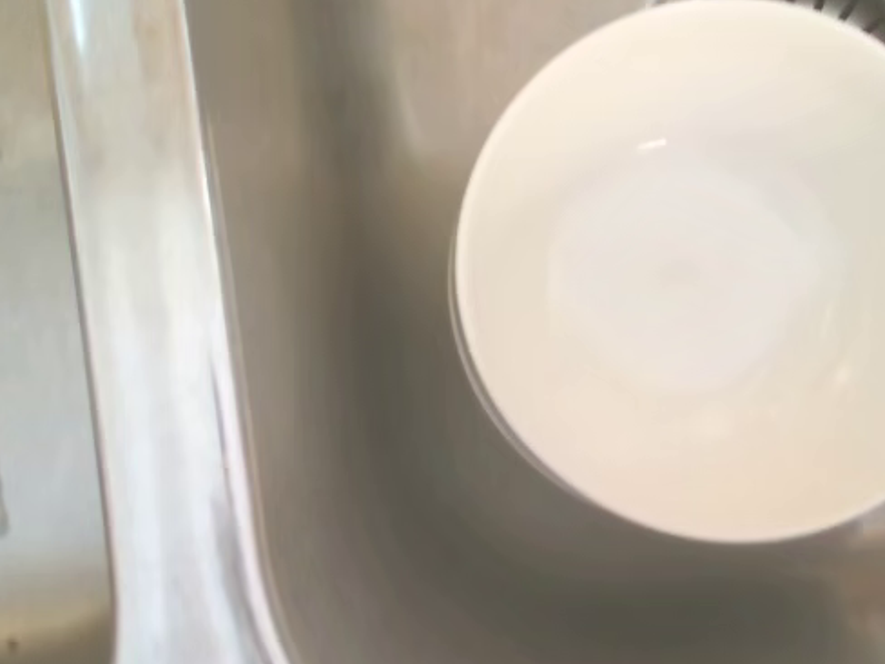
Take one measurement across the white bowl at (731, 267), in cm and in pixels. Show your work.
Actual size ≈ 15.3 cm
Edge pixels: (669, 531), (793, 5)
Apparent size = sqrt((793 - 669)^2 + (531 - 5)^2) = 540 px
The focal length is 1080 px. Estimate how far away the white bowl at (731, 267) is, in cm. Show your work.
Depth = focal length * actual size / apparent size = 1080 * 15.3 / 540 = 30.6 cm
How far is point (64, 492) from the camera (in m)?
0.410
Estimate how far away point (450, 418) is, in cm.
40.7
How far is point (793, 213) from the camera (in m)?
0.335
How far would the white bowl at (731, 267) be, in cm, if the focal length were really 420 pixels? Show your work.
Depth = focal length * actual size / apparent size = 420 * 15.3 / 540 = 11.9 cm
